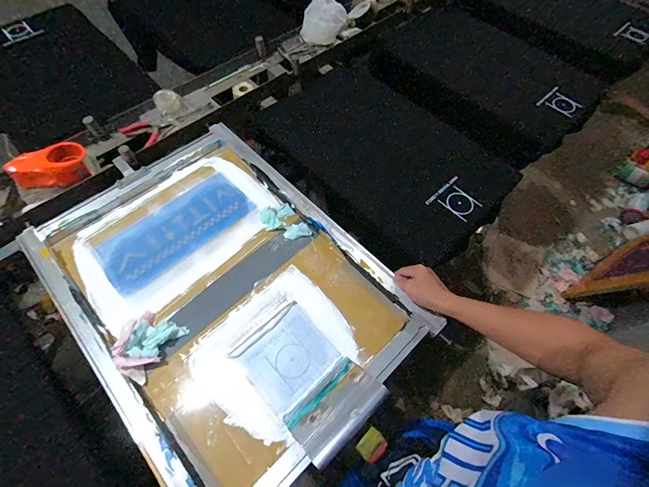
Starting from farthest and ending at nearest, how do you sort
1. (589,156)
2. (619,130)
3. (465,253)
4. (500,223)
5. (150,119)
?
1. (589,156)
2. (619,130)
3. (500,223)
4. (465,253)
5. (150,119)

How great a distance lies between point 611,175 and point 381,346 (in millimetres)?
2318

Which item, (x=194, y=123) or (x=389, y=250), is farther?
(x=389, y=250)

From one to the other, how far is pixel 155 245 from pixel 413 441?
663 mm

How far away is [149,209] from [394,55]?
989 mm

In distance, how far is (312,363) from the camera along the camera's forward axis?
2.069ft

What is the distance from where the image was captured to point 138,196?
0.81 meters

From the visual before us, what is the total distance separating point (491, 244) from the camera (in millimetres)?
1700

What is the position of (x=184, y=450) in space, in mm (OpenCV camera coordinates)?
(-235, 347, 558)

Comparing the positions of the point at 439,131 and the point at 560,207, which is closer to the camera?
the point at 439,131

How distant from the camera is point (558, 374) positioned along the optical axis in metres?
0.50

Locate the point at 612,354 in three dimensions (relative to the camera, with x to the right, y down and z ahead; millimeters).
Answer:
(395, 152, 457)

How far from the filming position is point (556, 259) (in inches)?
69.52

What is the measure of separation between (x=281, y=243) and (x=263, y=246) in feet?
0.14

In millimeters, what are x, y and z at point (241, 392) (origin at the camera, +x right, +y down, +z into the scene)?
(-150, 270, 602)

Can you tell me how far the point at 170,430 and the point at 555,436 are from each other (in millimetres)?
567

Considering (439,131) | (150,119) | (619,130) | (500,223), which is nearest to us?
(150,119)

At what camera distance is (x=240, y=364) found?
0.62m

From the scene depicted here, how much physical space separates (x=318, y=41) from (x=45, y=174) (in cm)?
86.5

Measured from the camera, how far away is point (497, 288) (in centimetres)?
165.4

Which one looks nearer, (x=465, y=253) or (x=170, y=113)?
(x=170, y=113)

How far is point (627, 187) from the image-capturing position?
203.4 cm

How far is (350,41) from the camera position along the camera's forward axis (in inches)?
45.45
